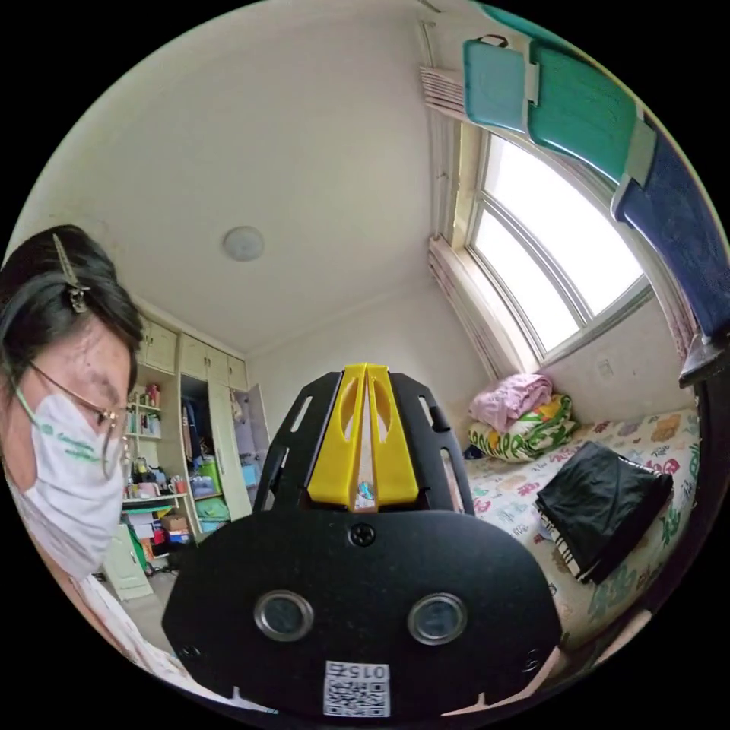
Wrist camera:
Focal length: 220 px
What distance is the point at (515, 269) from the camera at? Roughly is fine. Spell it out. Two hundred thirty-two centimetres.
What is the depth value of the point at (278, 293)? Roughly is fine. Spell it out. Three hundred thirty-eight centimetres.
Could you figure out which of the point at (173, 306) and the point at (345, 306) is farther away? The point at (345, 306).
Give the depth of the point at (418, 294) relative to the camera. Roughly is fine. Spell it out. Four hundred ten centimetres.
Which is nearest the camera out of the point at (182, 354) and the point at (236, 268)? The point at (236, 268).
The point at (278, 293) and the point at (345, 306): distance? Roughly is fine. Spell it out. One hundred forty-two centimetres.
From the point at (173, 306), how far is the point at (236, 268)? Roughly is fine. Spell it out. One hundred thirty-seven centimetres.
